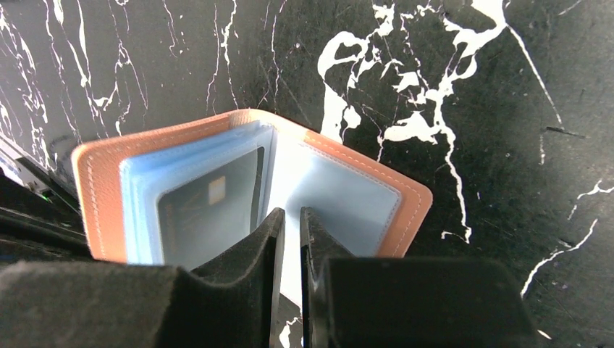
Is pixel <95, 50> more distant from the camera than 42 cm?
nope
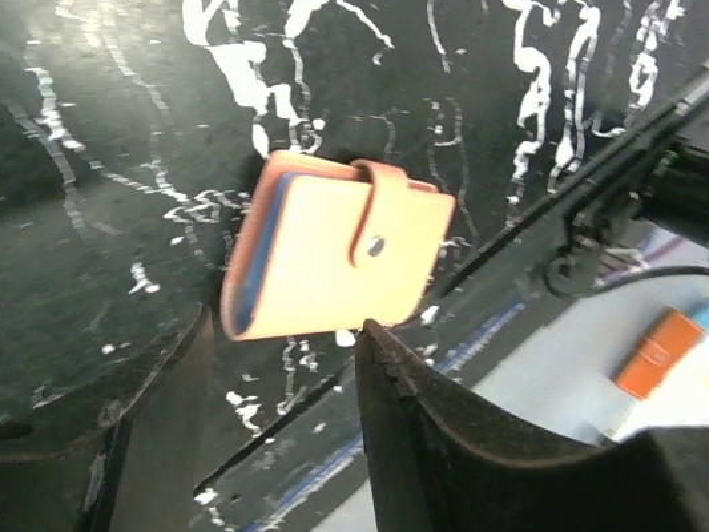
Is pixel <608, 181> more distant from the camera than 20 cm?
yep
